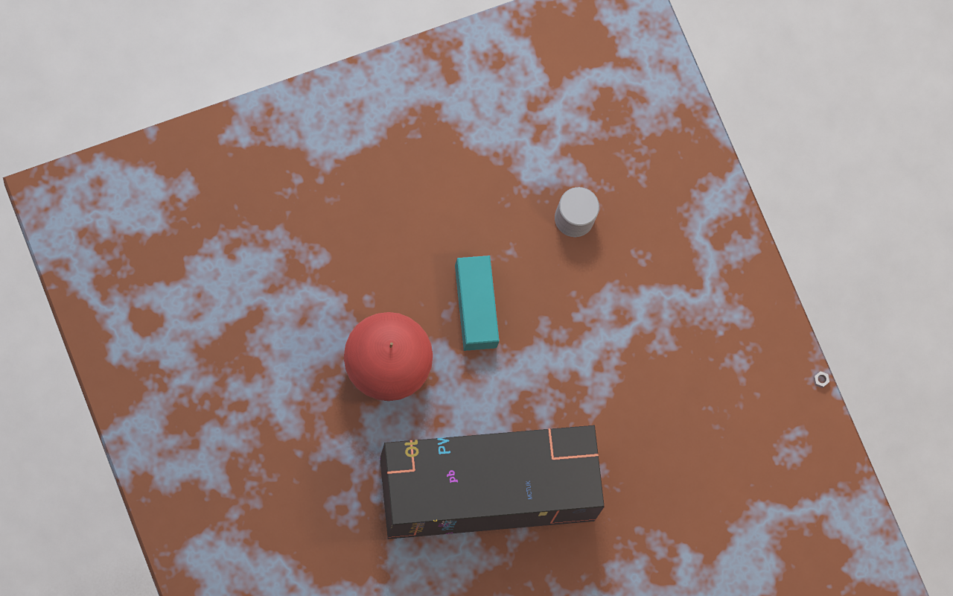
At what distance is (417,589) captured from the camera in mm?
2684

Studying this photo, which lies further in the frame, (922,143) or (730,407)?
(922,143)

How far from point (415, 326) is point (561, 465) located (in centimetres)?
18.5

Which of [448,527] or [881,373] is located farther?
[881,373]

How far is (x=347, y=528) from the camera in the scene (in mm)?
2693

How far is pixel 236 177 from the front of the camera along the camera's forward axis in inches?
109.10

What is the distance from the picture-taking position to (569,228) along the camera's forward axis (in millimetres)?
2763

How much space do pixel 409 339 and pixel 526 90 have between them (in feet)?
0.984

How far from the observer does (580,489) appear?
2650mm

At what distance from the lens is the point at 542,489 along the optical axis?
104.22 inches

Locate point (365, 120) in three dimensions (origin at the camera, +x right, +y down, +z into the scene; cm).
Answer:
(-10.5, -16.9, 279.8)

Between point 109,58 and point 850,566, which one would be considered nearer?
point 850,566

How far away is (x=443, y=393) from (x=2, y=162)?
3.161 feet

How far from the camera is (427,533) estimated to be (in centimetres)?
268.4

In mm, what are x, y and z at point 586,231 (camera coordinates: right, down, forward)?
(104, -63, 2776)

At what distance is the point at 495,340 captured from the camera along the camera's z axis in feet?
8.937

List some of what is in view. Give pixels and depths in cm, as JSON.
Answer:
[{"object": "nut", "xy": [824, 376], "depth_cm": 276.8}, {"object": "box", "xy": [491, 481], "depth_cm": 264.5}]

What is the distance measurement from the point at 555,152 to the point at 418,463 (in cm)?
35.4
